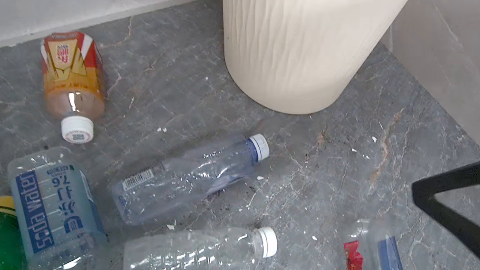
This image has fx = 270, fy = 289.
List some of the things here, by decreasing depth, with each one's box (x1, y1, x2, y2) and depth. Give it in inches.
clear plastic bottle: [41, 32, 105, 144]; 12.8 in
clear plastic bottle: [112, 134, 269, 225]; 12.4 in

